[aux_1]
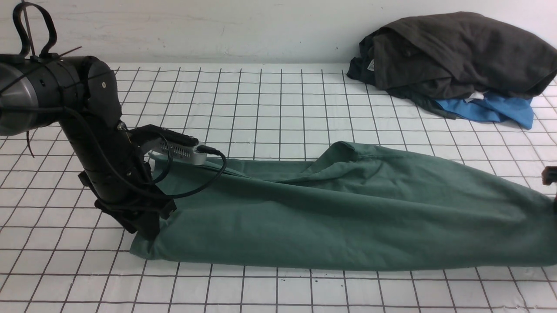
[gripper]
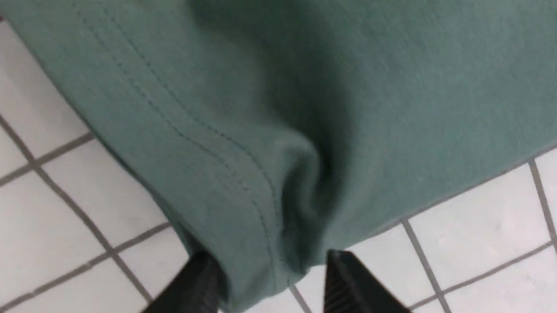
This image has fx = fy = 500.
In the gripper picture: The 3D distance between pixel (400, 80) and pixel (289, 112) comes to 30 mm.
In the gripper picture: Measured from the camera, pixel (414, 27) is 119 mm away.
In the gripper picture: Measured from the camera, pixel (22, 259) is 165 mm away.
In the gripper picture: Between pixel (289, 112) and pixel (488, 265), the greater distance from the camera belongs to pixel (488, 265).
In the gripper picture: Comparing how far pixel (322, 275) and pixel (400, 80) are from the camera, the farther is pixel (322, 275).
